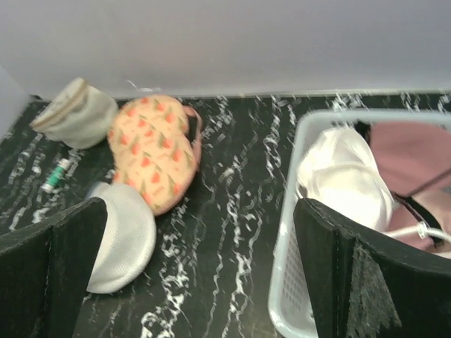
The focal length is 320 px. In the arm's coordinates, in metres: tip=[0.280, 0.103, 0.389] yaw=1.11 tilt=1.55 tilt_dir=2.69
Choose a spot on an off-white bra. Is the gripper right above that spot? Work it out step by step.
Off-white bra: pixel (343, 175)
Spot straight below the gripper: below the picture
Offset right in the picture ≈ 0.123 m
Offset up in the picture ≈ 0.174 m
Picture right, in the arm's axes = (cos(yaw), sin(yaw)) = (cos(1.11), sin(1.11)) = (0.445, 0.896)
Picture up, in the arm's axes = (-sin(yaw), cos(yaw)) = (-0.896, 0.445)
Move = offset right × picture right + offset up × picture up = 0.123 × (0.445, 0.896) + 0.174 × (-0.896, 0.445) = (-0.101, 0.188) m
Goal = tip + move = (0.280, 0.103) + (-0.101, 0.188) = (0.179, 0.291) m
Distance to move = √((-0.101)² + 0.188²) = 0.213 m
Lined up (within 0.02 m)? 0.213 ≥ 0.02, so no
